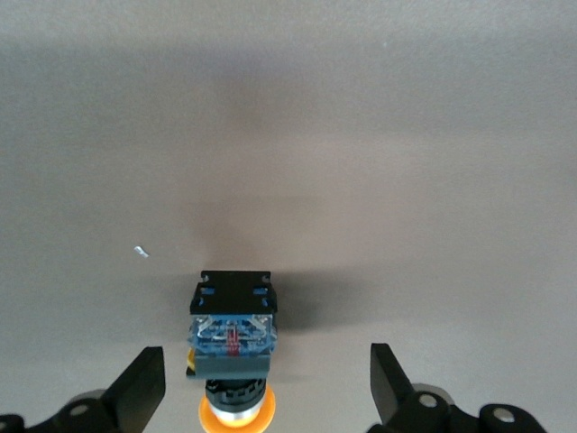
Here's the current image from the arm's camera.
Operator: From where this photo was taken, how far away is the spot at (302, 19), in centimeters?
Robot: 11.4 centimeters.
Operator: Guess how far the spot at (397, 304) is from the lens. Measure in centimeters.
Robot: 18.0 centimeters.
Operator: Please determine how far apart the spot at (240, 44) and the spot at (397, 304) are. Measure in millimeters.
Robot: 140 millimeters.
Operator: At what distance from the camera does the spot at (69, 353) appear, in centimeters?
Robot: 17.8 centimeters.
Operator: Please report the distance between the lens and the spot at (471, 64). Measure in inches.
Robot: 4.9 inches.
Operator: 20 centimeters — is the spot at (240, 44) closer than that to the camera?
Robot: Yes.
